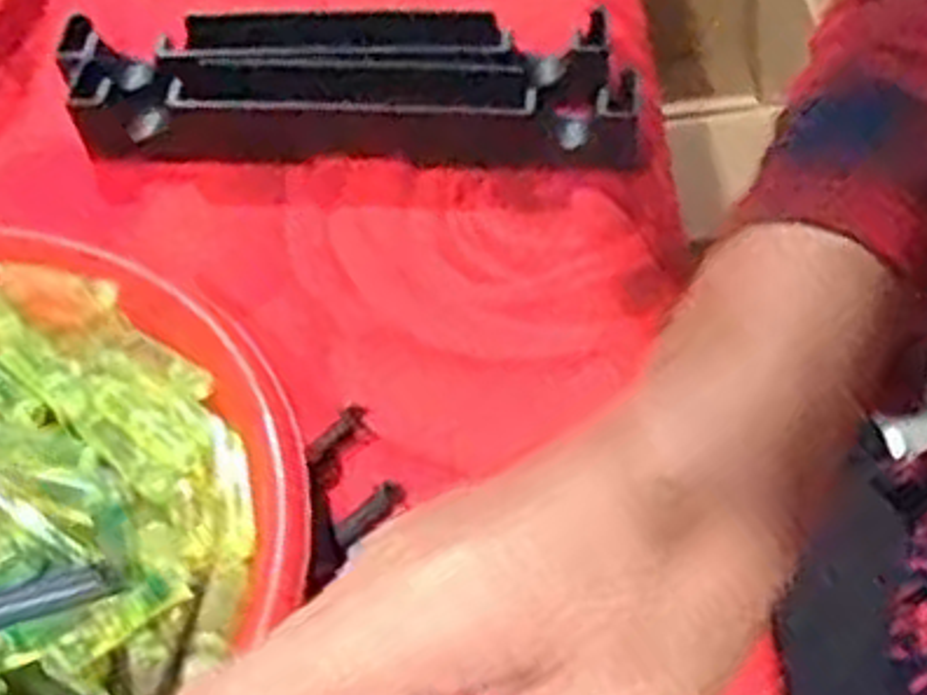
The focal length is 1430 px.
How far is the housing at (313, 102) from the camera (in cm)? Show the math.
Endpoints: (65, 90), (638, 90)
Actual size ≈ 20.0 cm
Apparent size = 638 - 65 = 573 px
Distance from the camera = focal length * actual size / apparent size = 1430 * 20.0 / 573 = 49.9 cm
